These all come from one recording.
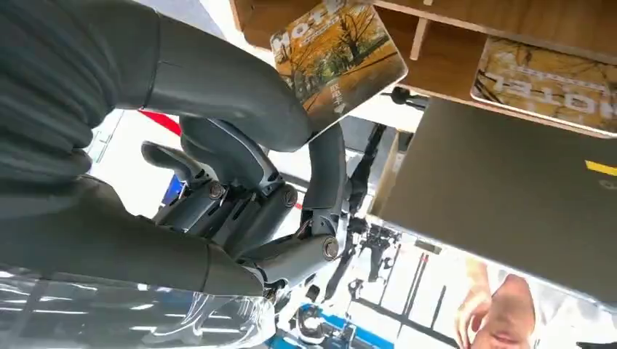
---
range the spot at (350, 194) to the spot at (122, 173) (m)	2.41
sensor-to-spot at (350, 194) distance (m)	2.06
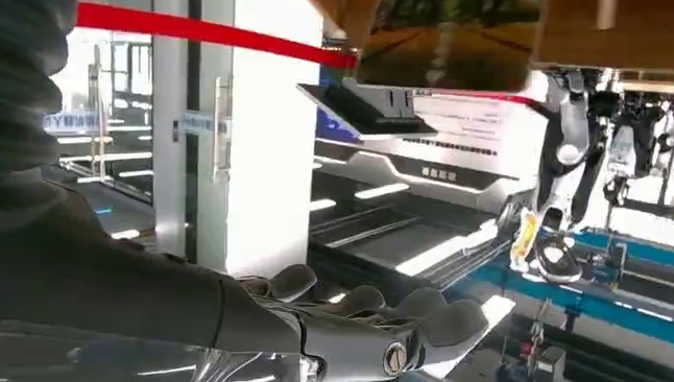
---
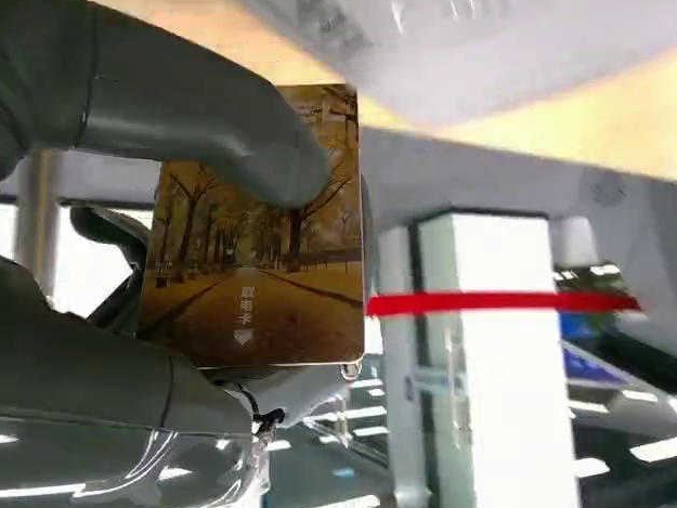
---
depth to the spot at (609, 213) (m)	1.31
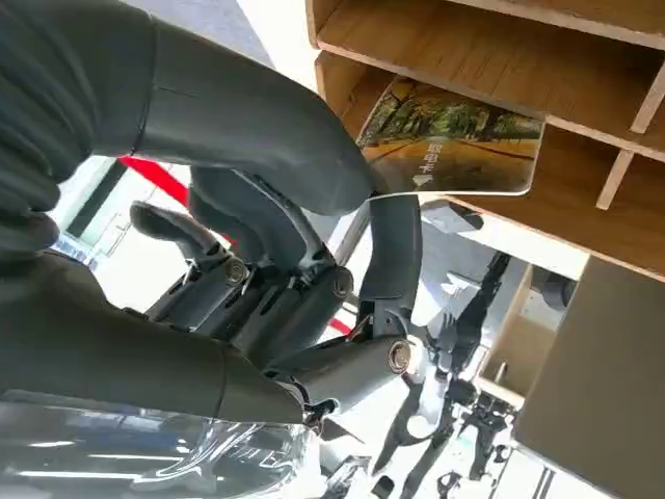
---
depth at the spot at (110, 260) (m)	3.14
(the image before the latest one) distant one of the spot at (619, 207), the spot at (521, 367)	spot at (521, 367)
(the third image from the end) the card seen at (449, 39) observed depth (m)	0.13
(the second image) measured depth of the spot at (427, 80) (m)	0.13
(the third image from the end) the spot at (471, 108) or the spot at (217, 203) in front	spot at (217, 203)
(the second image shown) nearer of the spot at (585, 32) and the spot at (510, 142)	spot at (585, 32)
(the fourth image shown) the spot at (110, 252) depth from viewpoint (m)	3.14
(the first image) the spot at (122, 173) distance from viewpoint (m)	3.15
